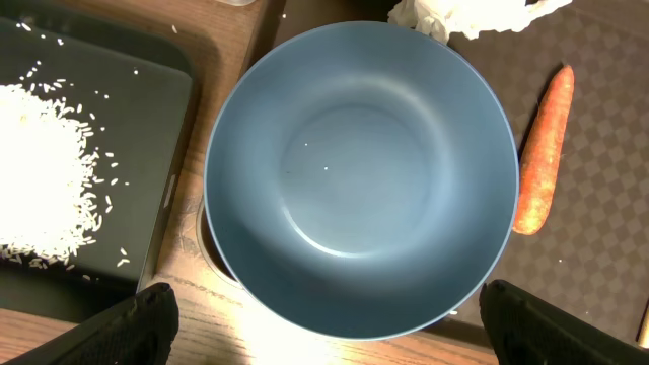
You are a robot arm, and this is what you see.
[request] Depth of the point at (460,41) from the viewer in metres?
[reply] 0.257 meters
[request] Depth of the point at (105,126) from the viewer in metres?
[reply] 0.233 meters
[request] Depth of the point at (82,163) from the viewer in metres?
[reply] 0.233 meters
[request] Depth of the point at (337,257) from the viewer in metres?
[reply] 0.253 meters
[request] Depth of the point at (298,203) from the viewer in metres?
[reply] 0.248 meters
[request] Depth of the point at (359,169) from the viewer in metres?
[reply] 0.252 meters
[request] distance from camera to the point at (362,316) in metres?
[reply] 0.224 meters
